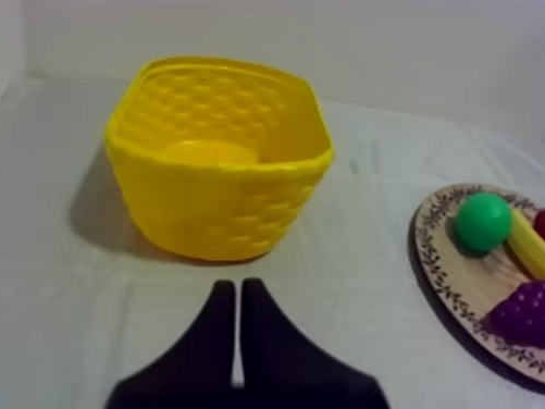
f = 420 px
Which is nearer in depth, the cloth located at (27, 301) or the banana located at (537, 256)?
The cloth
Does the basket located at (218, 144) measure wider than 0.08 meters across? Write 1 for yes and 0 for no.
1
